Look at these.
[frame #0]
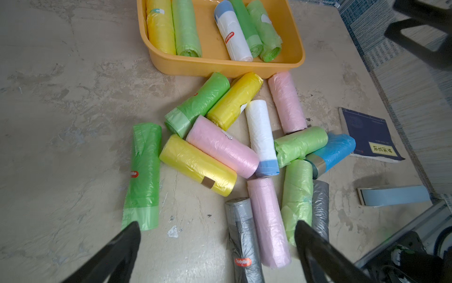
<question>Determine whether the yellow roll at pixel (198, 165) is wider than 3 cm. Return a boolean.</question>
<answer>True</answer>
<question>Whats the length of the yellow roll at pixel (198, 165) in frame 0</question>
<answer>Approximately 12.5 cm</answer>
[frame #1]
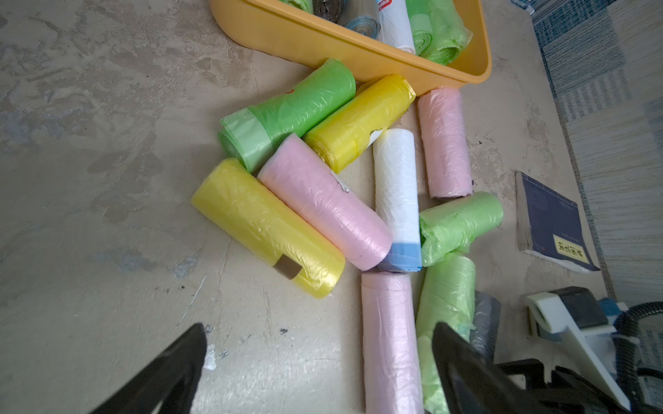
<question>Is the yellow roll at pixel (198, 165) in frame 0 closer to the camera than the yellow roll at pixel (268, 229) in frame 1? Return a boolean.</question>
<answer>False</answer>
